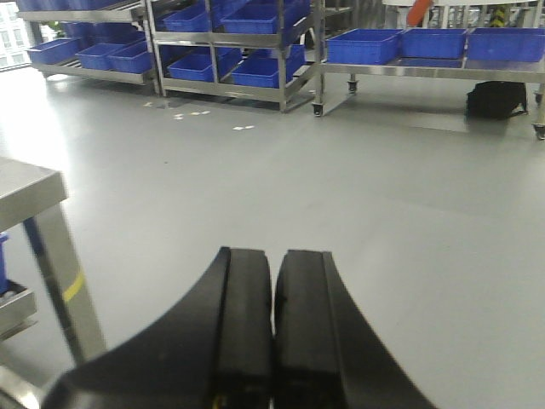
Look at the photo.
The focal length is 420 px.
Of the two, pixel 399,228 and pixel 230,178, the one nearest the camera is pixel 399,228.
Comparing pixel 364,120 with pixel 153,274, the object at greater depth is pixel 364,120.
The camera's distance to pixel 415,141 comes out to 2.44 m.
